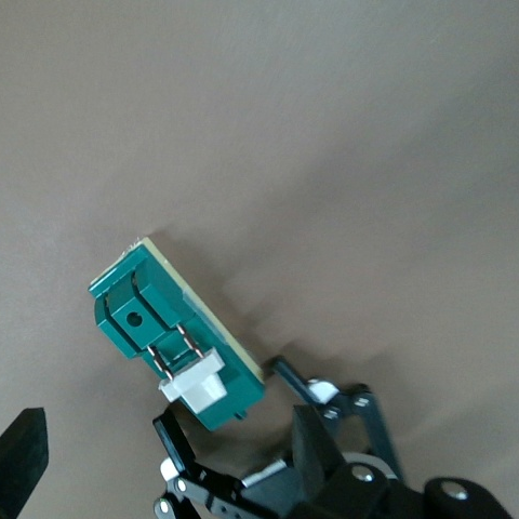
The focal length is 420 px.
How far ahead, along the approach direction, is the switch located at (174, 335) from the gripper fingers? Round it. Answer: The switch located at (174, 335) is 8 centimeters ahead.
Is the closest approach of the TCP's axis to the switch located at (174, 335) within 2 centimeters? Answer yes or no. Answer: yes
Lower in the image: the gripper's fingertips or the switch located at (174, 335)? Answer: The gripper's fingertips are lower in the image.
